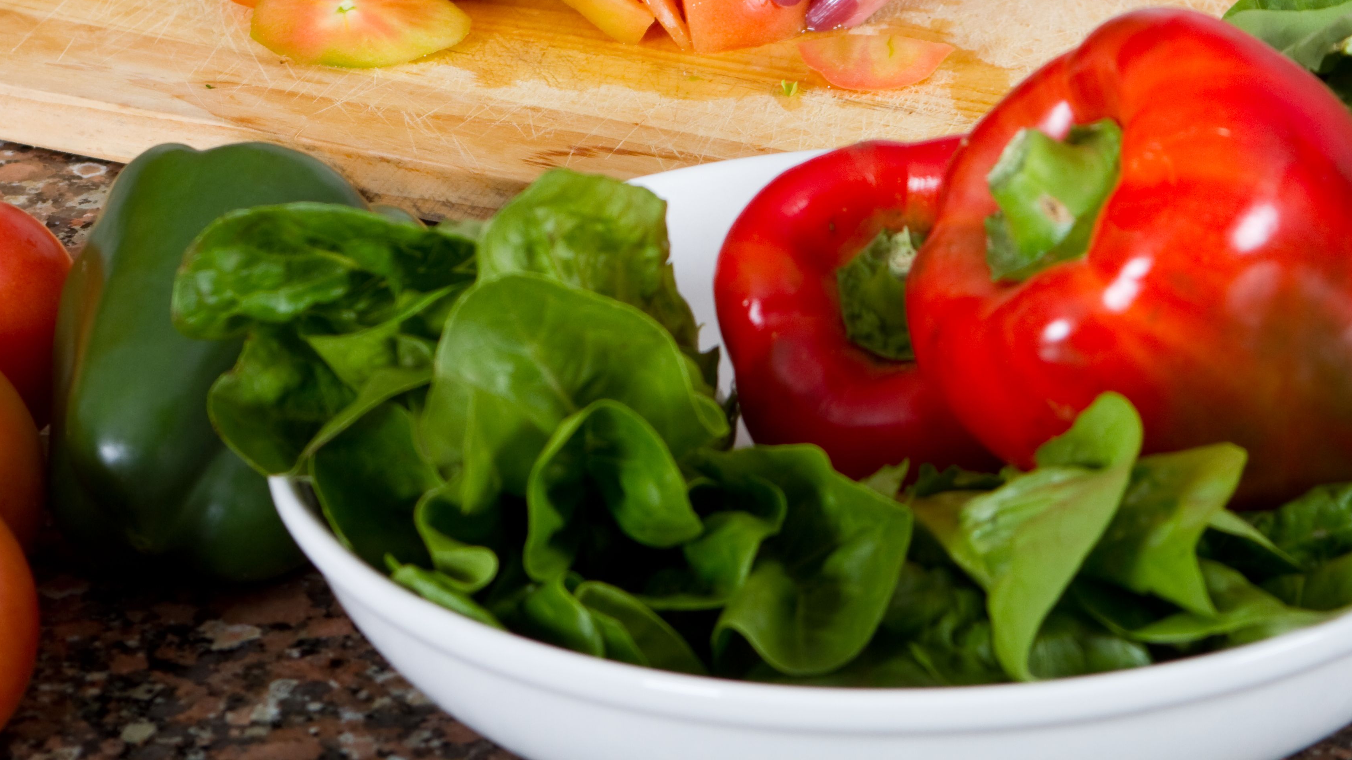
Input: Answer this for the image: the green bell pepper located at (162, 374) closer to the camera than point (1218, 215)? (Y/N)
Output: N
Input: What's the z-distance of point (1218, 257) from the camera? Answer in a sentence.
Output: Point (1218, 257) lies at roughly 56.6 centimetres from the camera.
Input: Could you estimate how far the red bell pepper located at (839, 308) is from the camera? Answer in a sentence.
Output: The red bell pepper located at (839, 308) lies at roughly 63.3 centimetres from the camera.
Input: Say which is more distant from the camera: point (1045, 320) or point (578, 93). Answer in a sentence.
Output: Of point (1045, 320) and point (578, 93), the more distant from the viewpoint is point (578, 93).
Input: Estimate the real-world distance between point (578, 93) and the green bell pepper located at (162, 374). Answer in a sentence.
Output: As the crow flies, point (578, 93) to the green bell pepper located at (162, 374) is 29.2 centimetres.
